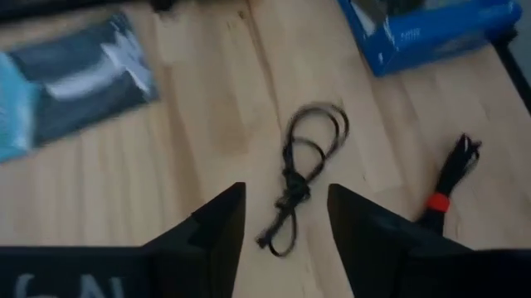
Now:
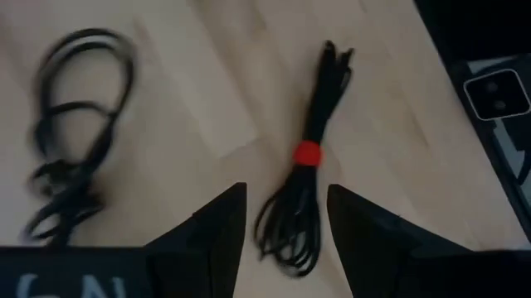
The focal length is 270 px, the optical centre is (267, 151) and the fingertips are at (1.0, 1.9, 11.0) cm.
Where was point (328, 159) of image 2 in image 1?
[452, 210]
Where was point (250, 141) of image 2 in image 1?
[397, 186]
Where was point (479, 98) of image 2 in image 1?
out of view
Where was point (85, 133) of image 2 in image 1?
[307, 161]
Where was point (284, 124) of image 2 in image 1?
[421, 180]
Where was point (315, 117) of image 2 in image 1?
[446, 180]
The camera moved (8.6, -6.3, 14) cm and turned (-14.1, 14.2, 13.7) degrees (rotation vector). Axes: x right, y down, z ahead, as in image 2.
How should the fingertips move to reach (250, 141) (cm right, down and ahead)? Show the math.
Same point in image 1: (397, 186)
Lens distortion: small
With the camera's turn undone = (397, 186) rotated by (14.1, -14.2, -13.7) degrees = (320, 97)
Parallax in x = 320 - 250 = 70 px
Pixels from centre = 320 - 267 = 53 px
Depth = (focal length * move right - pixels from centre * move ahead) / parallax = (270 * 8.6 - 53 * 14) / 70 = (2322 - 742) / 70 = 1580 / 70 = 22.6 cm
Right of the camera = (x - centre x) * depth / focal length = (250 - 267) * 22.6 / 270 = -1.4 cm
Down from the camera = (y - centre y) * depth / focal length = (141 - 151) * 22.6 / 270 = -0.8 cm
From the fingertips = (right, down, depth) - fingertips = (-1.4, -0.8, 22.6) - (1.0, 1.9, 11.0) = (-2.4, -2.7, 11.6) cm
Is that point where the fingertips would close? no
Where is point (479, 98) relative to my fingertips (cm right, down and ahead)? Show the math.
Same point in image 1: out of view, so can't triangulate
Estimated depth: about 25.9 cm
Right of the camera: about 20.7 cm
Down from the camera: about -5.1 cm
From the fingertips = (right, down, depth) - fingertips = (20.7, -5.1, 25.9) - (1.0, 1.9, 11.0) = (19.7, -7.0, 14.9) cm
Is that point where the fingertips would close? no
